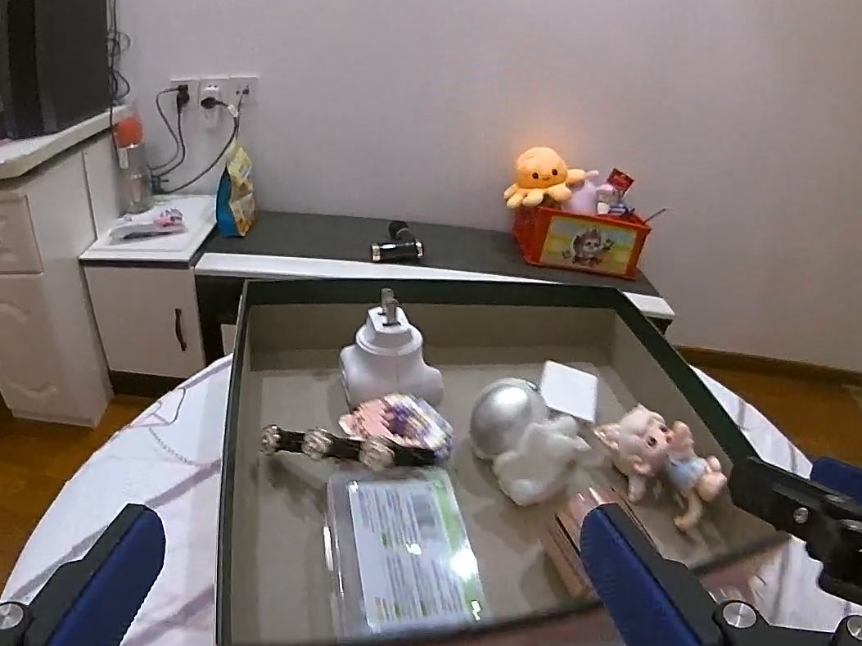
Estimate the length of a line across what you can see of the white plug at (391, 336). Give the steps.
Physical size ~ 5.8 cm
Endpoints: (391, 291), (391, 394)
Size in pixels = 394 - 291 = 103 px
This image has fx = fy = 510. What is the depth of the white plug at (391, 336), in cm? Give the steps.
Depth = focal length * physical size / size in pixels = 510 * 5.8 / 103 = 28.7 cm
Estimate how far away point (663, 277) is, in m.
1.452
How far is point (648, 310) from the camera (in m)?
1.096
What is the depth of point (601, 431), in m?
0.276
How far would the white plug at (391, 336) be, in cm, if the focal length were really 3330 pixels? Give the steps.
Depth = focal length * physical size / size in pixels = 3330 * 5.8 / 103 = 187.5 cm
